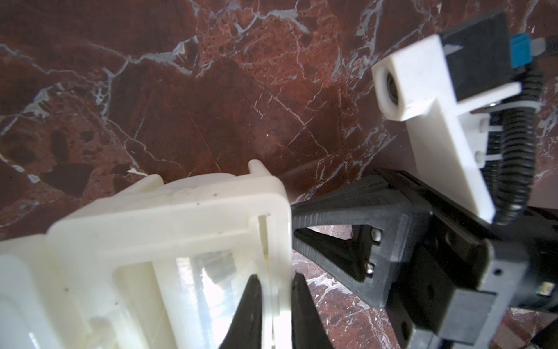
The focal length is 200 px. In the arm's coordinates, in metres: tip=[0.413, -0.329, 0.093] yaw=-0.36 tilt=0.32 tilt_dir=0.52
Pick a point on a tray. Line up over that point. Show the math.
Tray: pixel (187, 223)
Going straight down, the gripper lands at: (278, 284)
Gap right in the image ≈ -0.037 m
Gap up in the image ≈ 0.036 m
Image right, in the arm's axes = (cos(yaw), sin(yaw)) = (cos(-0.36), sin(-0.36)) = (0.936, -0.352)
Image up, in the arm's axes = (-sin(yaw), cos(yaw)) = (0.352, 0.936)
Move = gap right × image right + gap up × image up = -0.037 × (0.936, -0.352) + 0.036 × (0.352, 0.936) = (-0.022, 0.047) m
New position = tip + move = (0.413, -0.329) + (-0.022, 0.047) = (0.391, -0.282) m
Length of the move = √((-0.022)² + 0.047²) = 0.052 m
Lined up before the move (within 0.02 m)? 0.052 ≥ 0.02, so no
